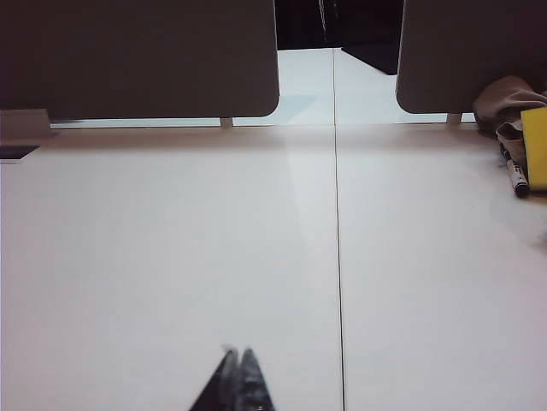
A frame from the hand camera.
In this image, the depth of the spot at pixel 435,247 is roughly 15.7 in.
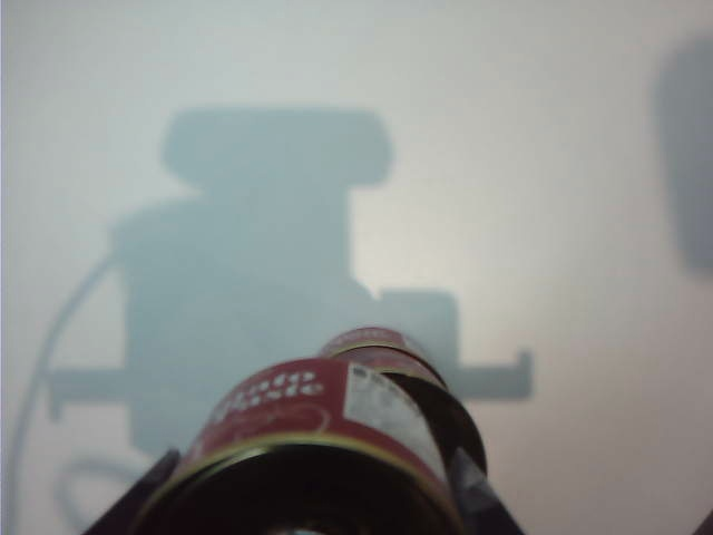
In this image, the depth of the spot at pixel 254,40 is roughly 7.6 in.
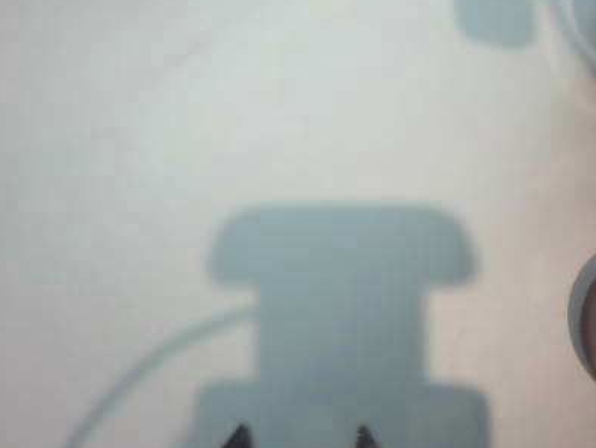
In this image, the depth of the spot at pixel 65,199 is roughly 10.0 in.
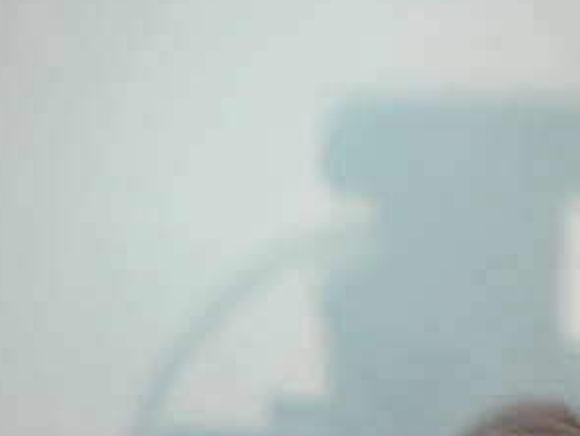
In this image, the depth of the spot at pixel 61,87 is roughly 11.9 in.
